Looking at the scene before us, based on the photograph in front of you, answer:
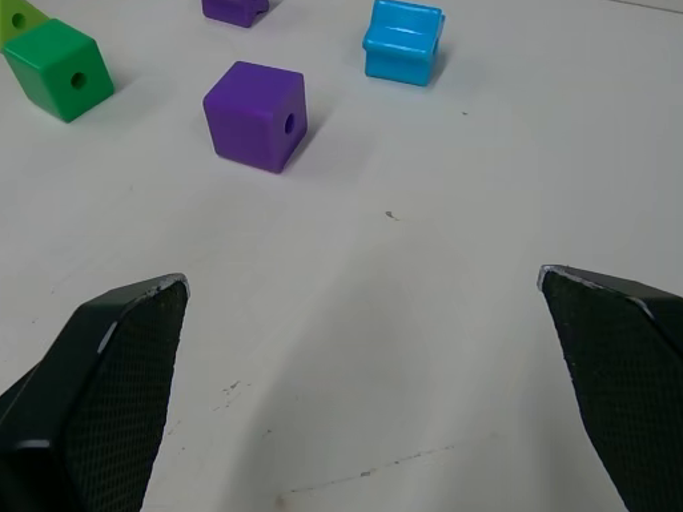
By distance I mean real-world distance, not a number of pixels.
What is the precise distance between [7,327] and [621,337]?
170 millimetres

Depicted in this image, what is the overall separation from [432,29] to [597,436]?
0.19 meters

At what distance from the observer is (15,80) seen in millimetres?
251

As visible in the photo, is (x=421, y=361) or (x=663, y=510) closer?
(x=663, y=510)

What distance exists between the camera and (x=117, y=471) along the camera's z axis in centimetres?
6.8

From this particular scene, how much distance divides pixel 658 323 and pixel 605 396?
0.02 meters

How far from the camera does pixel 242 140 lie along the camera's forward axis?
19.8cm

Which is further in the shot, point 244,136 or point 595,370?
point 244,136

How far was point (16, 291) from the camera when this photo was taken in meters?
0.17

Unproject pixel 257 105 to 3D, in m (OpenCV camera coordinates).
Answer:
(-0.030, -0.054, 0.186)

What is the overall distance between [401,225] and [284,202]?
0.146 ft

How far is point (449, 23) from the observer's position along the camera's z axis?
0.908ft

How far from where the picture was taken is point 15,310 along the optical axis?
166 millimetres

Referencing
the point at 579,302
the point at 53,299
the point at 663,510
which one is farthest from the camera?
the point at 53,299

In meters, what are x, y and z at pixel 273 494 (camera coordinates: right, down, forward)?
(-0.017, 0.060, 0.133)

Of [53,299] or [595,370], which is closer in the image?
[595,370]

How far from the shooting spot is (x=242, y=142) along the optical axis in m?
0.20

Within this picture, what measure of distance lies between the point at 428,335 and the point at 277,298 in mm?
48

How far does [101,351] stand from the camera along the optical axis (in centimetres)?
6.5

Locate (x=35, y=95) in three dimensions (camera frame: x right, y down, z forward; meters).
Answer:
(-0.136, -0.072, 0.226)

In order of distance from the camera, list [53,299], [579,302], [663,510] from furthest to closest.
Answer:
1. [53,299]
2. [579,302]
3. [663,510]

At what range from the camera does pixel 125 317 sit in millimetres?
72

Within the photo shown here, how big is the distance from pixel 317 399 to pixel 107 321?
0.09 meters
